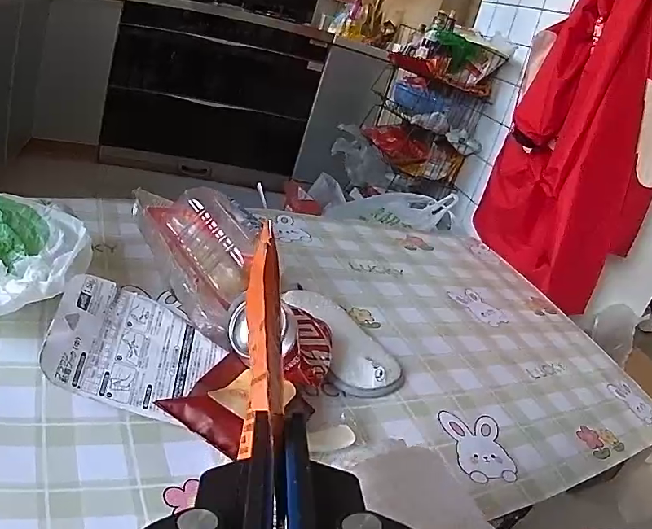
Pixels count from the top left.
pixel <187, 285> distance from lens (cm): 42
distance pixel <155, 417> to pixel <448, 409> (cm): 29
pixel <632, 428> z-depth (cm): 57
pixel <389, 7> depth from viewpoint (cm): 232
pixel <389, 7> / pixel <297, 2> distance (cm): 47
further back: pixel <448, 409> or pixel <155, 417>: pixel <448, 409>
